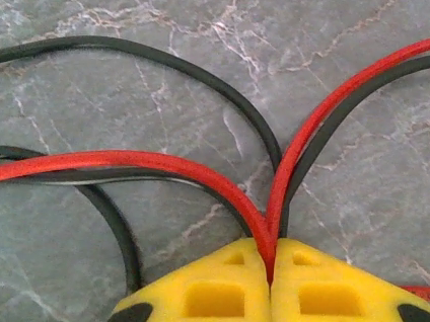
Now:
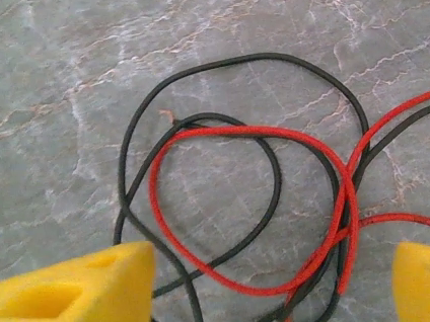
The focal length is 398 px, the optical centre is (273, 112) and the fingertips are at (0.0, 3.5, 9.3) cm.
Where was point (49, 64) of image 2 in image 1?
out of view
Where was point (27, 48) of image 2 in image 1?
out of view
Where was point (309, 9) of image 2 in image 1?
[170, 45]
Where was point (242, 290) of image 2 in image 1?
out of view
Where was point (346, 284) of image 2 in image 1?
out of view
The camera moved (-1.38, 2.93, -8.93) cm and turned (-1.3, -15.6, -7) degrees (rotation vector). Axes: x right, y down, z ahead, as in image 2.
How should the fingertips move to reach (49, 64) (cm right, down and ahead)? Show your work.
In image 1: out of view, so can't triangulate
Estimated depth ≈ 21.2 cm
Right of the camera ≈ -12.1 cm
Down from the camera ≈ -2.6 cm
From the fingertips = (right, down, depth) − fingertips = (-12.1, -2.6, 21.2) − (0.0, 3.5, 9.3) = (-12.1, -6.1, 11.9) cm
Between the fingers? no
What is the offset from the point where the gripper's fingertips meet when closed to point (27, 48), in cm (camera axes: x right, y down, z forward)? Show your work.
In image 1: out of view, so can't triangulate
Estimated depth ≈ 21.5 cm
Right of the camera ≈ -13.5 cm
Down from the camera ≈ -3.5 cm
From the fingertips = (right, down, depth) − fingertips = (-13.5, -3.5, 21.5) − (0.0, 3.5, 9.3) = (-13.5, -7.0, 12.2) cm
Between the fingers? no
